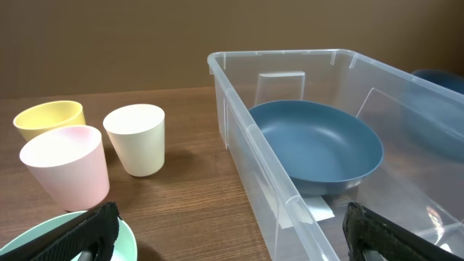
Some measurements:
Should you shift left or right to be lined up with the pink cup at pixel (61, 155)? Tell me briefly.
Left for the pink cup at pixel (61, 155).
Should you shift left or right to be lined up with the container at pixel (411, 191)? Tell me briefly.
Right for the container at pixel (411, 191).
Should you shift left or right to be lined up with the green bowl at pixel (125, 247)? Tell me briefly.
Left for the green bowl at pixel (125, 247).
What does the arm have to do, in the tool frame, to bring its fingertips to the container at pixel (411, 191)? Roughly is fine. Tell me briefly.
Move 25 cm right, 14 cm down and 18 cm forward.
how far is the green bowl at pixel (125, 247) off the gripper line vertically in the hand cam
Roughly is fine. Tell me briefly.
I'd say 12 cm down.
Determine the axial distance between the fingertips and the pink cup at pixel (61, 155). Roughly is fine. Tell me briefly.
Looks like 17 cm.
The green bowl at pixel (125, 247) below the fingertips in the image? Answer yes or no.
Yes.
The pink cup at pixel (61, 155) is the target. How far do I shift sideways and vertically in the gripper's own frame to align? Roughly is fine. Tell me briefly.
The gripper should go 21 cm left and 8 cm down.
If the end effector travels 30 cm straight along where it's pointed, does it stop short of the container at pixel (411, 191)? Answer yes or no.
no
